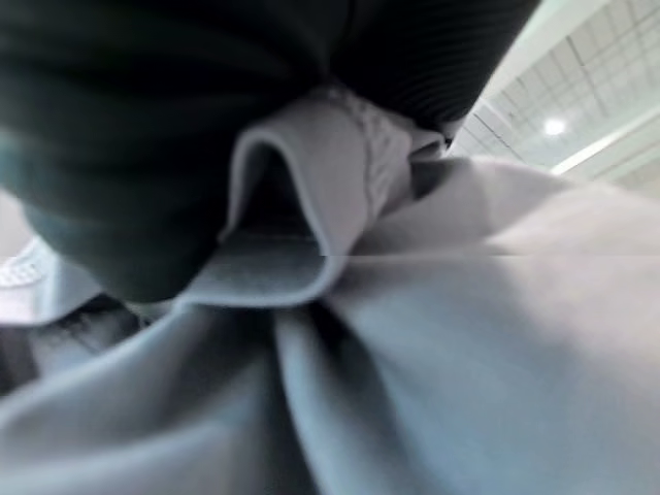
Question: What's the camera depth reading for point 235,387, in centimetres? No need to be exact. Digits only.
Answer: 7

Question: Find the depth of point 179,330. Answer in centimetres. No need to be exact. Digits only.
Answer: 8

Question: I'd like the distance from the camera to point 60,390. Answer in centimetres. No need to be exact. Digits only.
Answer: 7

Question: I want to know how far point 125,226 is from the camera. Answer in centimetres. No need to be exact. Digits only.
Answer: 6

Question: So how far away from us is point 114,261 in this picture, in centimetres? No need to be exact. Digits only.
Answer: 7

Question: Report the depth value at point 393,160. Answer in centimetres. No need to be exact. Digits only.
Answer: 8

